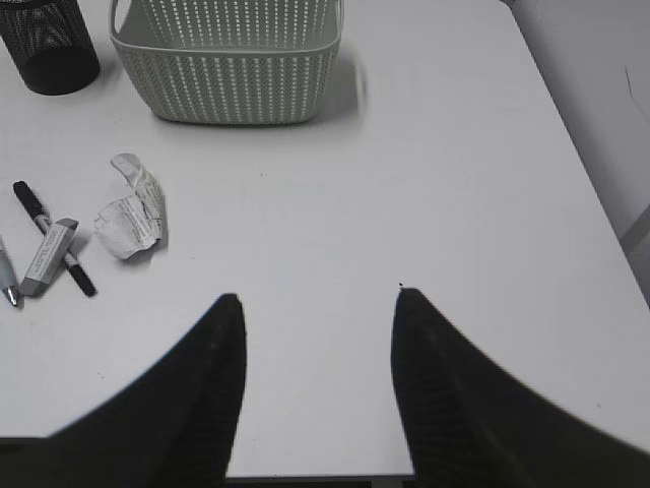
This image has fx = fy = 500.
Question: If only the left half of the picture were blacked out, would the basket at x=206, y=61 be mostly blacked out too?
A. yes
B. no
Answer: A

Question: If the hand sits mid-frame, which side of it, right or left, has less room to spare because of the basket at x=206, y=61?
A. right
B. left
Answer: B

